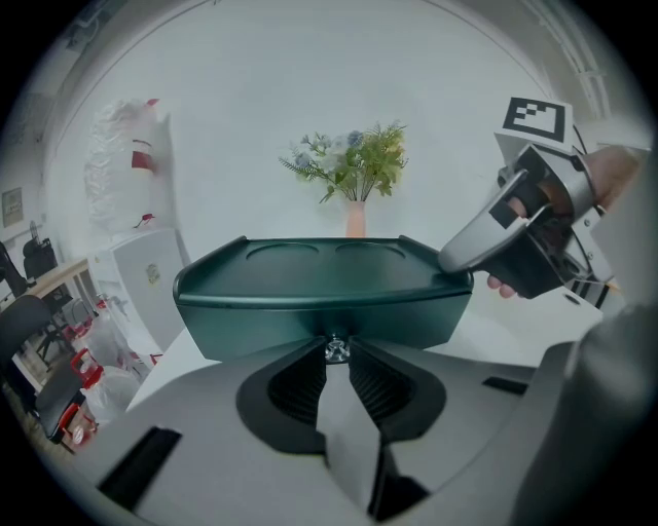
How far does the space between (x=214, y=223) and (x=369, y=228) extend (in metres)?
0.562

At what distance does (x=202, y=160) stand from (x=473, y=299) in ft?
2.702

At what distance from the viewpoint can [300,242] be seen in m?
0.208

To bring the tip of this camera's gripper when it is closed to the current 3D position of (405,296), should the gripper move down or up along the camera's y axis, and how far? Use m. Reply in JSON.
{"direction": "up", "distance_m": 0.026}

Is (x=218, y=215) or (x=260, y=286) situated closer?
(x=260, y=286)

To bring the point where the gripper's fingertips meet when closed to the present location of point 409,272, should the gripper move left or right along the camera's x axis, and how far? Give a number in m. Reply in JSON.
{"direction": "right", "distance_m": 0.065}

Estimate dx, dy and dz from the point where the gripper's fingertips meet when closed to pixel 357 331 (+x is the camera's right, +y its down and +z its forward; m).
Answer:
(0.012, 0.002, 0.005)

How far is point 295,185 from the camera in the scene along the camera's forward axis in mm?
457

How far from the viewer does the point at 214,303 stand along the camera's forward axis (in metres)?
0.087

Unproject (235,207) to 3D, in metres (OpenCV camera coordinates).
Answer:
(-0.326, -0.186, 0.467)

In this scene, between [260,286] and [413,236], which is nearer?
[260,286]

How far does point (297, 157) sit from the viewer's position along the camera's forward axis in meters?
0.315

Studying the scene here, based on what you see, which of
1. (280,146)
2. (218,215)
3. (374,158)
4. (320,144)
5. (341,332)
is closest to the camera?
(341,332)

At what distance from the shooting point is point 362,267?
0.143m

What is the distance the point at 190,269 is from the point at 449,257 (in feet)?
0.690

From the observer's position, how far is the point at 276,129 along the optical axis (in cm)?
38.5

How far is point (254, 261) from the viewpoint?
14.8cm

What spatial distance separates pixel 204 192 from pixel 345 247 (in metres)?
0.576

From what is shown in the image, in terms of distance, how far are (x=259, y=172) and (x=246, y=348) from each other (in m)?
0.507

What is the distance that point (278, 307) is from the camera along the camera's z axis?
0.107 metres

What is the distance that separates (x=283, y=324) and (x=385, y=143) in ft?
1.230

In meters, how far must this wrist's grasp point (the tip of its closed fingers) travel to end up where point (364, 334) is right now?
0.021

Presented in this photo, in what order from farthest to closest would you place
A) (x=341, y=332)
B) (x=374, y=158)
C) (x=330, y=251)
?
(x=374, y=158)
(x=330, y=251)
(x=341, y=332)

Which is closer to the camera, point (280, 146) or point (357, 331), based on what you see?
point (357, 331)

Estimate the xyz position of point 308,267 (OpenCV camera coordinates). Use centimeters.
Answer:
(-2.1, 0.6, 14.1)

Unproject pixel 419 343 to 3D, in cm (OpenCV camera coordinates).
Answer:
(8.5, 8.0, 12.7)

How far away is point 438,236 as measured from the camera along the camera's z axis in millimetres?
556
